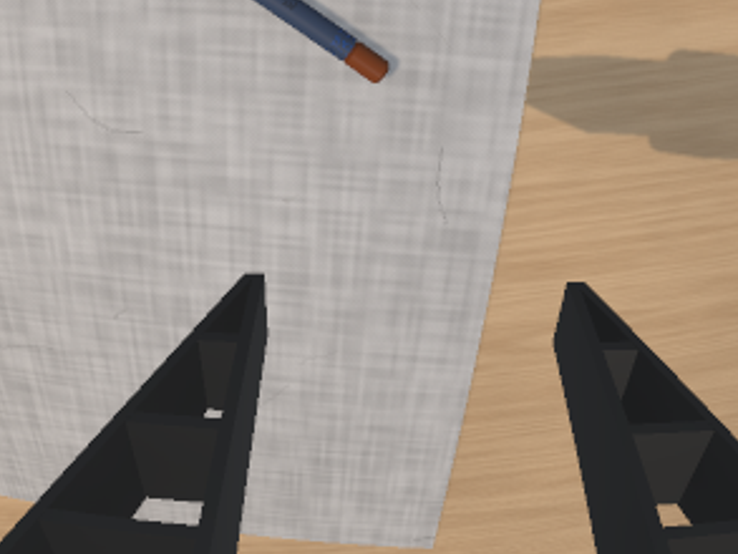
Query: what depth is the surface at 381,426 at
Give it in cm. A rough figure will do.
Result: 29 cm.
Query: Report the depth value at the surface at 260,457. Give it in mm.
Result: 307 mm.
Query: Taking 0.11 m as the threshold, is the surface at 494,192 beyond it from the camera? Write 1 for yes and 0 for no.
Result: 1
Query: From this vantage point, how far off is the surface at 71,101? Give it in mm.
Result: 220 mm.
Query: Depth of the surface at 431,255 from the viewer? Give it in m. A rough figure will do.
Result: 0.25 m.
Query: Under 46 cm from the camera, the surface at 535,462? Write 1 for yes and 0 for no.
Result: 1
